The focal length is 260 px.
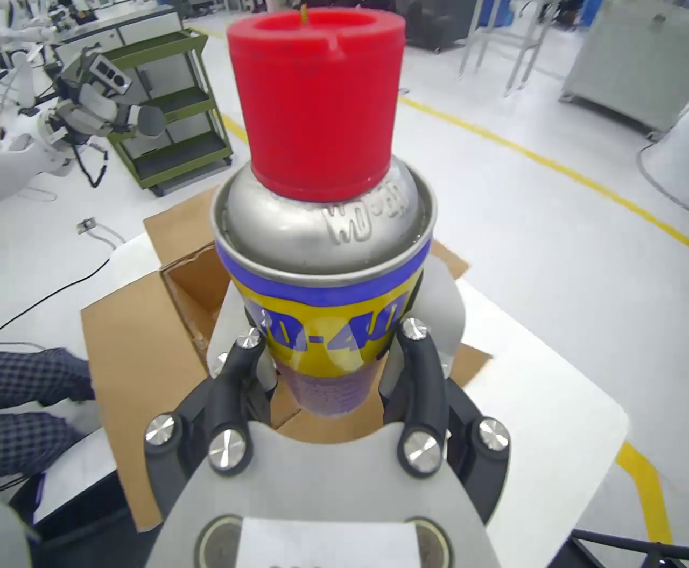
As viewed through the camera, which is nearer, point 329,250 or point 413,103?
point 329,250

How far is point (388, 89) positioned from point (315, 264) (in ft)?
0.131

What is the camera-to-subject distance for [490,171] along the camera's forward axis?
1780mm

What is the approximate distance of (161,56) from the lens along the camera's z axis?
120.3 cm

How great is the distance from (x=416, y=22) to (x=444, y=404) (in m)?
4.825

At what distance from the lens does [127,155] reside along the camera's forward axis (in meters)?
1.514

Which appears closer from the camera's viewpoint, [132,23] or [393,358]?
[393,358]

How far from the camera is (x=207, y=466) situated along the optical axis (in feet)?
0.179

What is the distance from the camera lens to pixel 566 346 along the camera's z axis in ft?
3.449

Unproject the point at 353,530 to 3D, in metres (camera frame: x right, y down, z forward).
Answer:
(0.004, 0.046, 0.044)

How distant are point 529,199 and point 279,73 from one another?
208.0 centimetres

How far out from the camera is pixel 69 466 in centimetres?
56.9

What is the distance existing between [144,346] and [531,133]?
2902mm

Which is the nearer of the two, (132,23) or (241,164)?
(132,23)

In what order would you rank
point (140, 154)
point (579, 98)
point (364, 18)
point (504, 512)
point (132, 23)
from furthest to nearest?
point (579, 98)
point (140, 154)
point (132, 23)
point (504, 512)
point (364, 18)

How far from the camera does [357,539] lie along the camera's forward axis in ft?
0.139

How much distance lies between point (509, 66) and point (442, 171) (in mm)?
2580

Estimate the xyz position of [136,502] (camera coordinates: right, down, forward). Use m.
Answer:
(-0.193, 0.225, 0.232)

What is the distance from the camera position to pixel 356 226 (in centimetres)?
6.1

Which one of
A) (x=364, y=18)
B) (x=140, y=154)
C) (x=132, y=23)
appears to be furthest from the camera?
(x=140, y=154)

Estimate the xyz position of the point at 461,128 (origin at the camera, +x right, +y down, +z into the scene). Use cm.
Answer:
(110.2, -126.2, 212.3)

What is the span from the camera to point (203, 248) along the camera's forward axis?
1.388ft

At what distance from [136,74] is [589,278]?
108.43 inches
